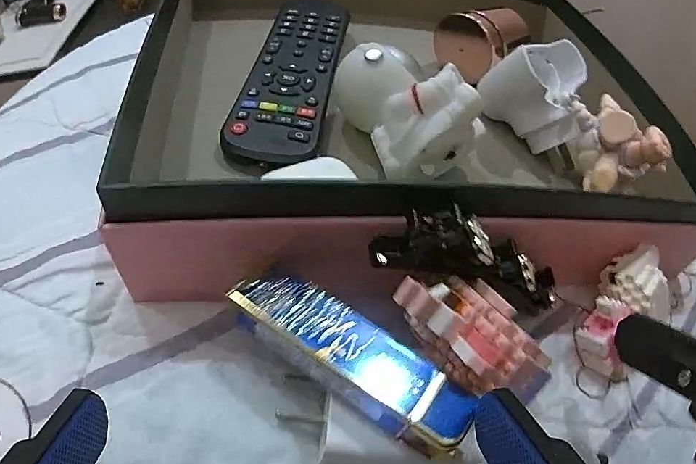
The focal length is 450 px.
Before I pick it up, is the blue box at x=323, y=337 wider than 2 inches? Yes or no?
No.
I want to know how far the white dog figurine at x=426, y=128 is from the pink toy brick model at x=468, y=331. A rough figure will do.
Just about 3 inches.
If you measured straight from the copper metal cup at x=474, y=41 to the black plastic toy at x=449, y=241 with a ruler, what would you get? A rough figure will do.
About 7 inches.
